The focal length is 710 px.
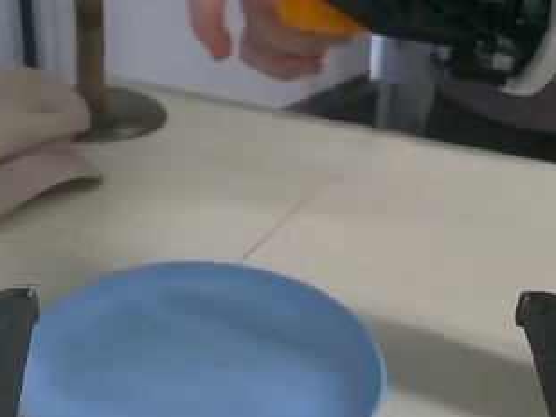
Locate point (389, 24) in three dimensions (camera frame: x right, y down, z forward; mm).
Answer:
(49, -81, 325)

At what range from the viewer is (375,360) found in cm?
37.6

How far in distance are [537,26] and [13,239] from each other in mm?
387

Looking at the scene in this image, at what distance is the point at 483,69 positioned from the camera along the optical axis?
33.9 cm

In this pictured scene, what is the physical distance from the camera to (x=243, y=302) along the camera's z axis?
0.449m

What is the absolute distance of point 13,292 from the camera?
0.094 meters

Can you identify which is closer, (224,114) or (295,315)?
(295,315)

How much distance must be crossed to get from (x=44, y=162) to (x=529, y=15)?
0.394m

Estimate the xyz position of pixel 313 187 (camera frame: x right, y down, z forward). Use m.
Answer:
(0.032, -0.018, 0.657)

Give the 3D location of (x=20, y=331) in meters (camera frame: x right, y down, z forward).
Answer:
(-0.034, 0.016, 0.092)

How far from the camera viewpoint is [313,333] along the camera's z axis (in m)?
0.420

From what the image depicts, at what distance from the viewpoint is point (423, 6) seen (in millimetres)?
323

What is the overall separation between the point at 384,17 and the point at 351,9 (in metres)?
0.015

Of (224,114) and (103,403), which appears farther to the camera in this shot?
(224,114)

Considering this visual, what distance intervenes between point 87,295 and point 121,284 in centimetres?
2.5

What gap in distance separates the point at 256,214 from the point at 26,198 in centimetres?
18.7

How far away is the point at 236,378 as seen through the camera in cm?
38.5

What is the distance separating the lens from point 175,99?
862mm

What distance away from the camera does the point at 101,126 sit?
2.386ft

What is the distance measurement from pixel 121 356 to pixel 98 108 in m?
0.424
